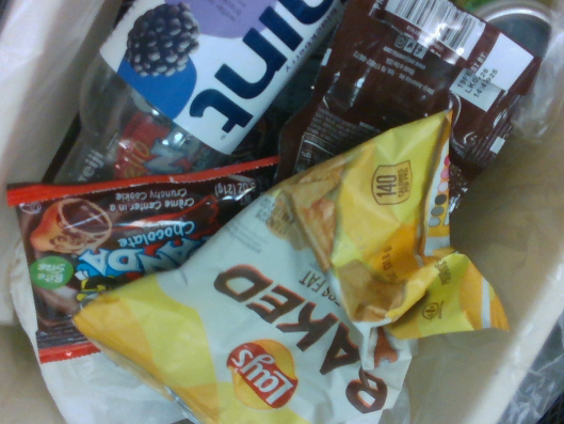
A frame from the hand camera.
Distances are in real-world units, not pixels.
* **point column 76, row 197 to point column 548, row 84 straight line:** 21.1cm
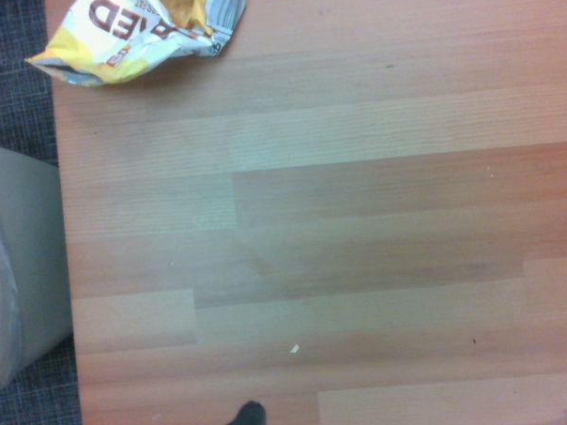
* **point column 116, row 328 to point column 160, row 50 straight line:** 20.3cm
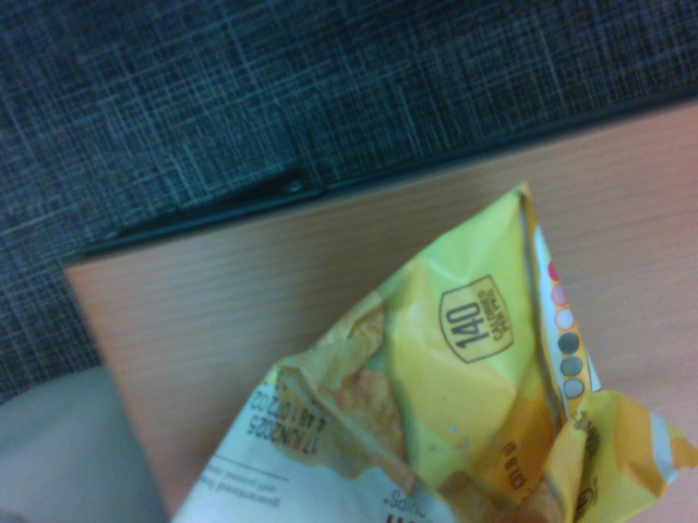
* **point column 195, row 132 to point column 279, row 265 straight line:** 46.8cm
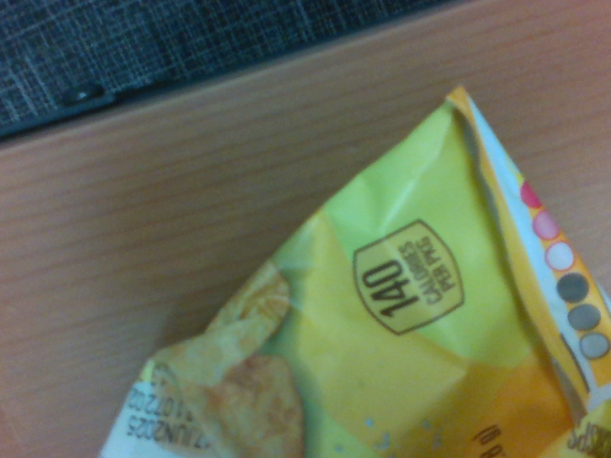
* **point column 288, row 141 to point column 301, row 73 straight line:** 1.2cm
